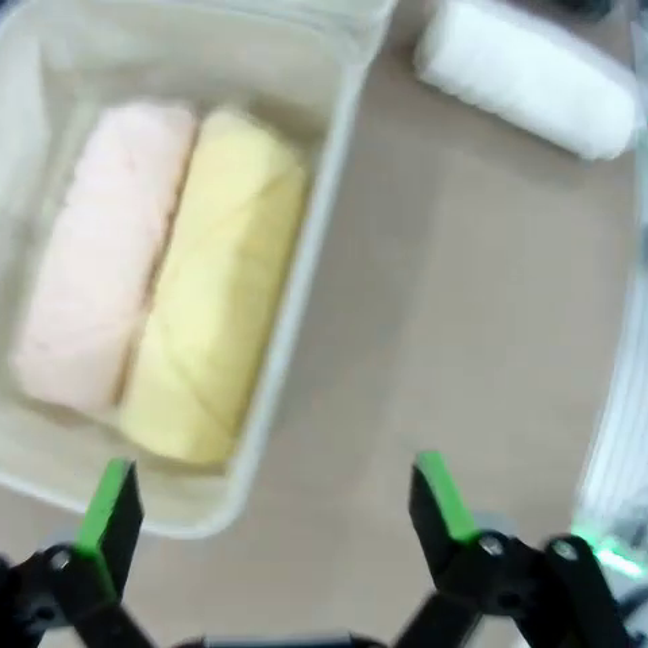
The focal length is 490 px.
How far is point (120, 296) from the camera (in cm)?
30.8
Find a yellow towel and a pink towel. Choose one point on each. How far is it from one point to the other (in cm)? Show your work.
Yellow towel: pixel (216, 297), depth ≈ 29.6 cm
Pink towel: pixel (101, 257), depth ≈ 30.3 cm
Gap across the image ≈ 8.2 cm
Depth gap = 30.3 - 29.6 = 0.7 cm
Distance = √(gap across the image² + depth gap²) = √(8.2² + 0.7²) = 8.2 cm
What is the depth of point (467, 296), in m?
0.379
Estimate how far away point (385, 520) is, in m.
0.369
